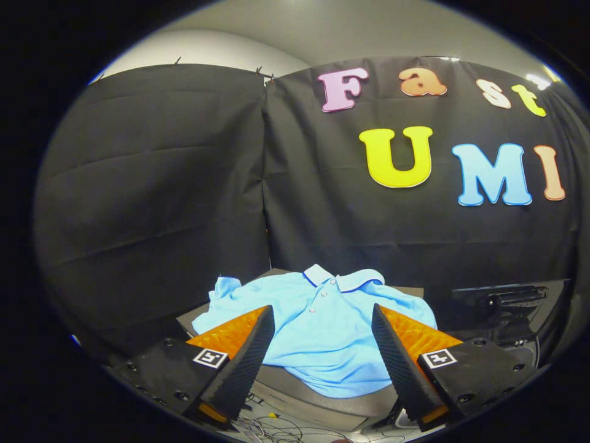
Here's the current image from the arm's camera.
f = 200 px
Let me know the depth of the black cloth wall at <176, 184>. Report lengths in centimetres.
68.8 cm
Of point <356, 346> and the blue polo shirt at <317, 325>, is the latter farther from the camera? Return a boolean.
true
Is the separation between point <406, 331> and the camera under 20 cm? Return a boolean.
true
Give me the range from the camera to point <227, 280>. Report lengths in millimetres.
355 mm
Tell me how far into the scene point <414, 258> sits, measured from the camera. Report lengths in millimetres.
737 mm
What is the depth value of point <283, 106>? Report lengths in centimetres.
88.7 cm
